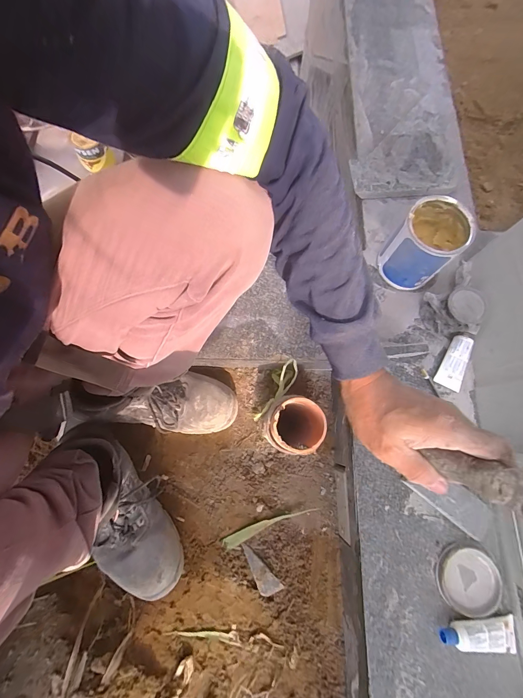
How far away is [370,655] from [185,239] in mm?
579

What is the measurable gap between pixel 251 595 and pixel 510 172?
3.842 feet

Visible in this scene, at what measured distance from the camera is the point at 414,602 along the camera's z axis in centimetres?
44.0

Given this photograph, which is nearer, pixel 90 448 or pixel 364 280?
pixel 364 280

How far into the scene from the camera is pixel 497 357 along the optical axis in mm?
481

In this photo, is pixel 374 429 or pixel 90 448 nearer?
pixel 374 429

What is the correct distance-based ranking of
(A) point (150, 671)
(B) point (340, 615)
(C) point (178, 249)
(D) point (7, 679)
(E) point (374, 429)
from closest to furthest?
(C) point (178, 249)
(E) point (374, 429)
(D) point (7, 679)
(A) point (150, 671)
(B) point (340, 615)

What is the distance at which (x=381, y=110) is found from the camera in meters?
0.696

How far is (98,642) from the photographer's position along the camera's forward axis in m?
0.440

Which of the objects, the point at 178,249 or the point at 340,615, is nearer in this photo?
the point at 178,249

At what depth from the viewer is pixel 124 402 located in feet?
1.477

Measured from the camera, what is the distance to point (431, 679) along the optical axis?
41.8 centimetres

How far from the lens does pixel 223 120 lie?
18.0 centimetres

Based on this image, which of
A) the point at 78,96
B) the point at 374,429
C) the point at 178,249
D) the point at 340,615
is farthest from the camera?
the point at 340,615

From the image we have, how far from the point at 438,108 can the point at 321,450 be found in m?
0.784

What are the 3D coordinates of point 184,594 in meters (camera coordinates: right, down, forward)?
(-0.127, 0.407, 0.508)

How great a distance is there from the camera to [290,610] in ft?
1.702

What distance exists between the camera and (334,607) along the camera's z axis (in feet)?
1.733

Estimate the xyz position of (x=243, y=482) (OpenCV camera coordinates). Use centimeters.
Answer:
(-3.2, 24.1, 55.3)

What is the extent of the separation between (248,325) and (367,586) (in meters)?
0.435

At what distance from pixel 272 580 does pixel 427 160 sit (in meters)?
0.845

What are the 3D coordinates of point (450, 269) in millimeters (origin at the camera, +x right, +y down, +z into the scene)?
(353, -148, 574)

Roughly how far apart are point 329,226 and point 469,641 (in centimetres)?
56.4
